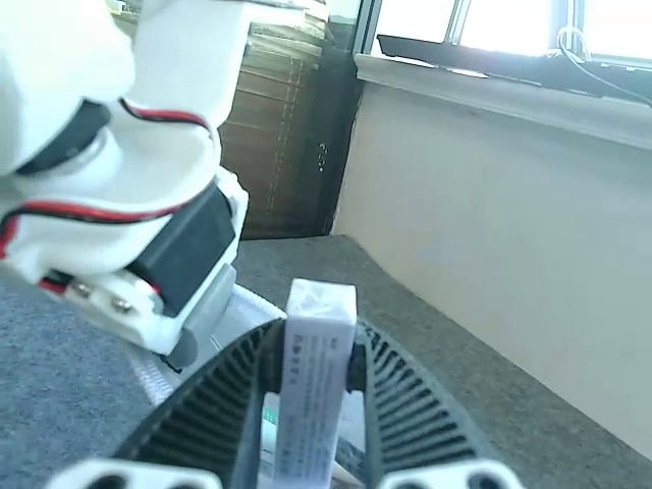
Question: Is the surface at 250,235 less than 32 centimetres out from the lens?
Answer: No

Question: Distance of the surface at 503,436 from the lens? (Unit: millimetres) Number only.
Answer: 392

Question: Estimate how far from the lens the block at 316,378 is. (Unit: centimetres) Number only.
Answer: 11.7

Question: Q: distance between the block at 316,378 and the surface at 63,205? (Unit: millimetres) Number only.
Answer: 70

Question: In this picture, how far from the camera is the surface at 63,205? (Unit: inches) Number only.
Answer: 3.8

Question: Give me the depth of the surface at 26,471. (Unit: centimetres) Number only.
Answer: 26.9

